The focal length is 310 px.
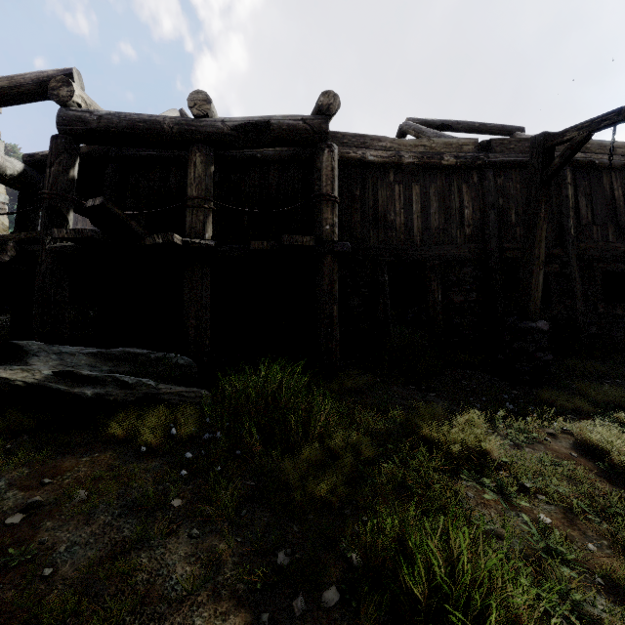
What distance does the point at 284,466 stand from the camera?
316cm

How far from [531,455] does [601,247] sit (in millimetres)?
8432

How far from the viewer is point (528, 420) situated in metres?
4.32

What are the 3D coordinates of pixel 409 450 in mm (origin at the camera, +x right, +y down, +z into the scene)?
(1112, 1581, 3576)

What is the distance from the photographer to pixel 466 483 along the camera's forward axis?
3113 mm

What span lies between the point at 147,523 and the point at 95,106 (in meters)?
7.01

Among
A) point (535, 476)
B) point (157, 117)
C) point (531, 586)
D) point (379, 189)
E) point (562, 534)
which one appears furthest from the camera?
point (379, 189)

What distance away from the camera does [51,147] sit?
5.16m

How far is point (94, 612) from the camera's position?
173 centimetres

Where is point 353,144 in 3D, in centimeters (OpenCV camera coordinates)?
(104, -433, 803)

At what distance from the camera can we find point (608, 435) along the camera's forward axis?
12.9 feet

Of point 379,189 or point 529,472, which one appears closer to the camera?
point 529,472

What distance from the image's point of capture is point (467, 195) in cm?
845

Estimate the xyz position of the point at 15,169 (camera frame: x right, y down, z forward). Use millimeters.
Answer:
(-6471, -3113, 6801)

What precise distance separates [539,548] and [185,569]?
2.59 metres

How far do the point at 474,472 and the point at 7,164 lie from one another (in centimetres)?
1003

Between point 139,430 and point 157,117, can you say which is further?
point 157,117

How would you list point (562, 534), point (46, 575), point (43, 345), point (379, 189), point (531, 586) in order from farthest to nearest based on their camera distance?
1. point (379, 189)
2. point (43, 345)
3. point (562, 534)
4. point (531, 586)
5. point (46, 575)

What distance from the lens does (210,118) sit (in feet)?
18.0

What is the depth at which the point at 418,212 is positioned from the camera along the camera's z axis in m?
8.29

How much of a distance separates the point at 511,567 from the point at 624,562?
85cm

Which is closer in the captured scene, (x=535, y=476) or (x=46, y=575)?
(x=46, y=575)

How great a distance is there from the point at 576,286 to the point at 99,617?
11.3 metres
